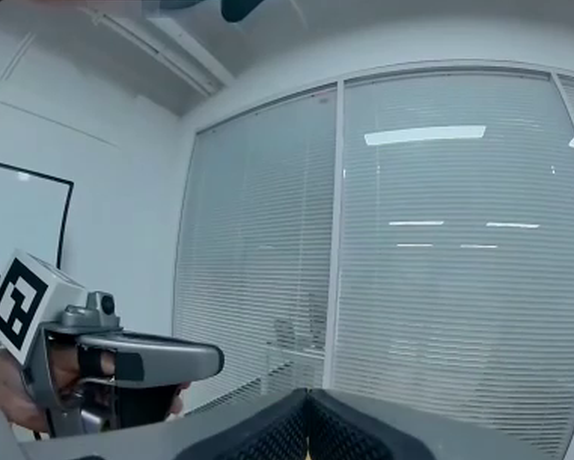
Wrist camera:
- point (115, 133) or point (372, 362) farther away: Point (115, 133).
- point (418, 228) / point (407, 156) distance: 36.1 centimeters.
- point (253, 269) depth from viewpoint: 122.9 centimeters.
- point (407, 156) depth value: 98.8 centimeters.
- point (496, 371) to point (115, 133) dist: 277.1 centimeters.
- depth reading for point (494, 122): 82.0 centimeters.
